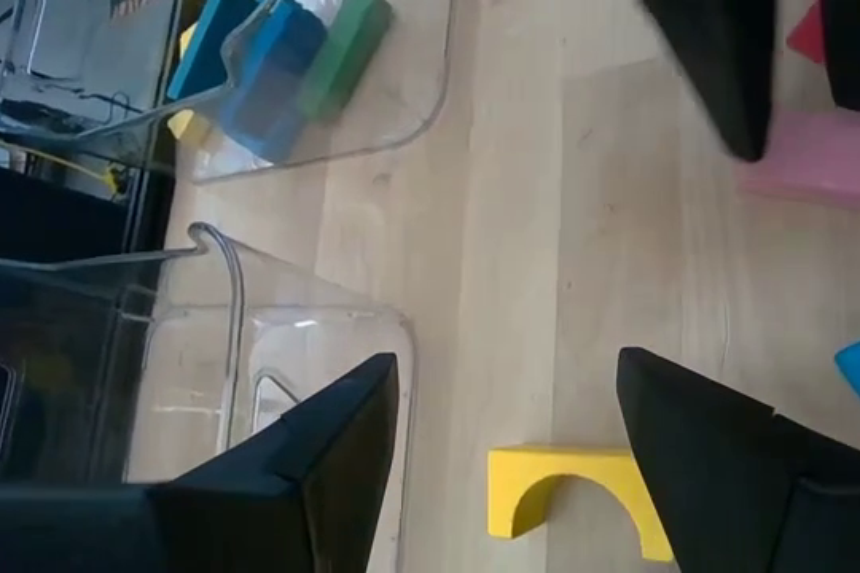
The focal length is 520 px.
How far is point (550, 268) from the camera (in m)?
0.217
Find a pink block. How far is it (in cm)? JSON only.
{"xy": [854, 161], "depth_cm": 16.8}
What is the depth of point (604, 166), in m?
0.213
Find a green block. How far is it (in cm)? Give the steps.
Location: (354, 48)
Endpoints: (321, 46), (365, 69)
Apparent size = sqrt((365 - 321)^2 + (69 - 46)^2) = 50 px
Actual size ≈ 2.7 cm
Distance from the camera = focal length * actual size / apparent size = 520 * 2.7 / 50 = 28.1 cm
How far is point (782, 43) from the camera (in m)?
0.186
